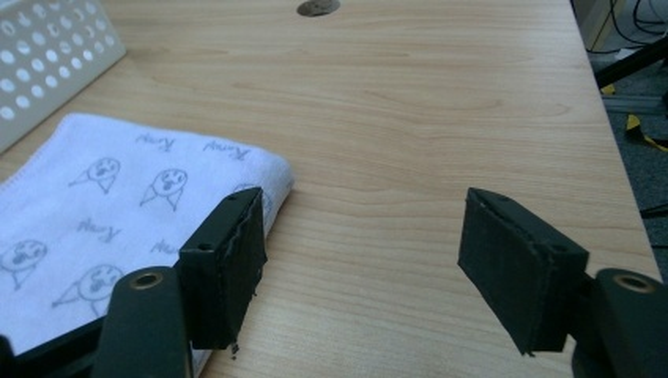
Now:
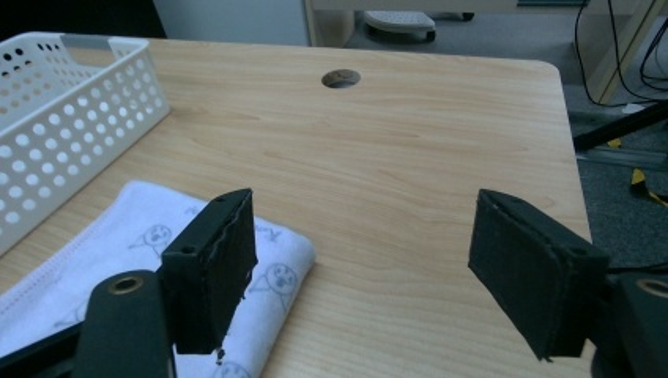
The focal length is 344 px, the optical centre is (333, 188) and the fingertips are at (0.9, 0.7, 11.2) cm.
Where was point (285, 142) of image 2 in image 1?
[258, 72]
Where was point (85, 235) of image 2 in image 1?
[16, 175]
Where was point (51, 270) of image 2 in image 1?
out of view
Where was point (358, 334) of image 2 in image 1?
[349, 262]
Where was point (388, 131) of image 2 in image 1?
[373, 53]
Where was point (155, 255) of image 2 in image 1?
[101, 191]
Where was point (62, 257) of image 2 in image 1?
out of view
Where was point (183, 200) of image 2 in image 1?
[133, 129]
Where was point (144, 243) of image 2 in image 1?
[87, 178]
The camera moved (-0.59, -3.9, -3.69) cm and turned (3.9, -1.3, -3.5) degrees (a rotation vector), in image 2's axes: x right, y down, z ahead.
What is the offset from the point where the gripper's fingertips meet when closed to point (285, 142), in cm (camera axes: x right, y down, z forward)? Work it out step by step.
In image 1: (258, 72)
Lens distortion: small
With the camera's turn undone = (258, 72) rotated by (-3.9, 1.3, 3.5) degrees = (274, 94)
Disparity in y = 94 - 142 = -48 px
Pixels from centre = 94 - 188 = -94 px
Depth = (focal length * move down - pixels from centre * move ahead) / disparity = (344 * (-3.9) - (-94) * (-3.69)) / (-48) = (-1341.6 - 346.86) / (-48) = -1688.46 / (-48) = 35.2 cm
Right of the camera = (x - centre x) * depth / focal length = (285 - 333) * 35.2 / 344 = -4.9 cm
Down from the camera = (y - centre y) * depth / focal length = (142 - 188) * 35.2 / 344 = -4.7 cm
Offset = (right, down, depth) - fingertips = (-4.9, -4.7, 35.2) - (0.9, 0.7, 11.2) = (-5.8, -5.4, 24.0) cm
Between the fingers? no
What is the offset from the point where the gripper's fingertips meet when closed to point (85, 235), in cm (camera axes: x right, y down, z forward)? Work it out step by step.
In image 1: (16, 175)
Lens distortion: small
With the camera's turn undone = (16, 175) rotated by (-3.9, 1.3, 3.5) degrees = (31, 180)
Disparity in y = 180 - 235 = -55 px
Pixels from centre = 180 - 188 = -8 px
Depth = (focal length * move down - pixels from centre * move ahead) / disparity = (344 * (-3.9) - (-8) * (-3.69)) / (-55) = (-1341.6 - 29.52) / (-55) = -1371.12 / (-55) = 24.9 cm
Right of the camera = (x - centre x) * depth / focal length = (85 - 333) * 24.9 / 344 = -18.0 cm
Down from the camera = (y - centre y) * depth / focal length = (235 - 188) * 24.9 / 344 = 3.4 cm
Offset = (right, down, depth) - fingertips = (-18.0, 3.4, 24.9) - (0.9, 0.7, 11.2) = (-18.9, 2.7, 13.7) cm
Between the fingers? no
